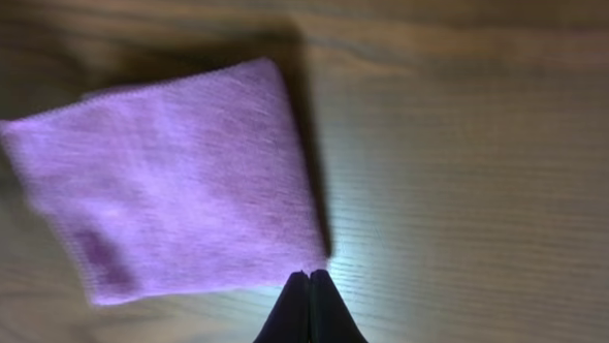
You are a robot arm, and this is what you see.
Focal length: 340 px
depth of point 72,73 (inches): 8
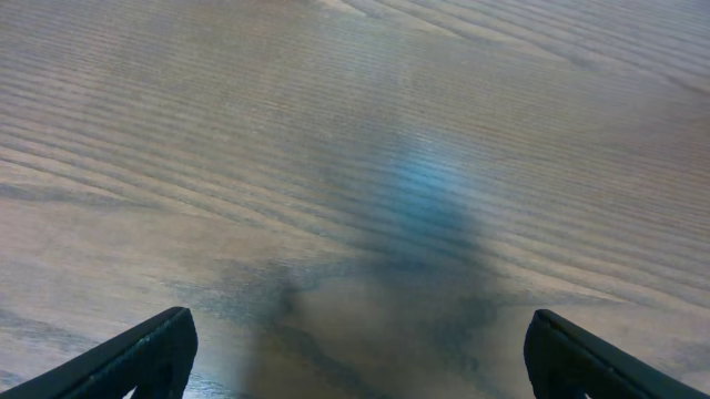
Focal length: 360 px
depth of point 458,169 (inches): 9
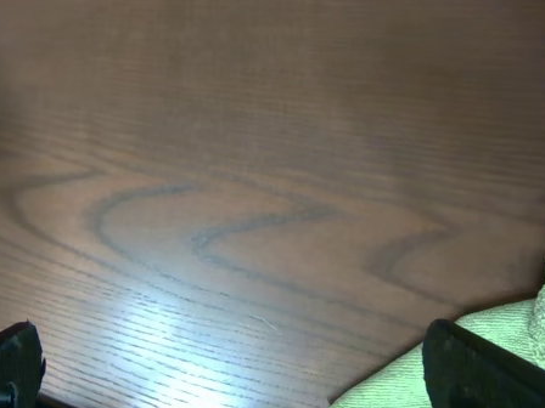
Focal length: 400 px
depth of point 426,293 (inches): 11
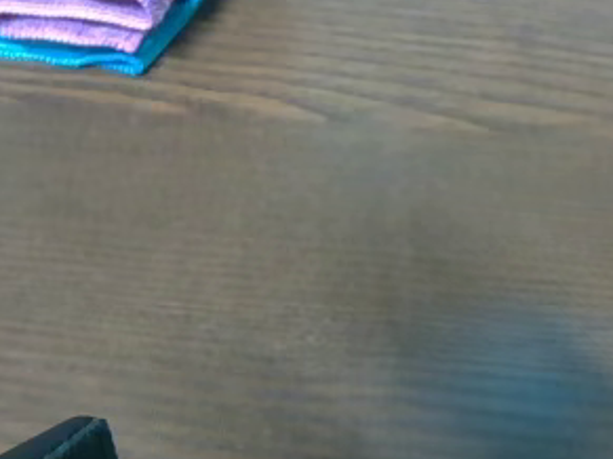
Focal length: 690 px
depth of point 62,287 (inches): 10
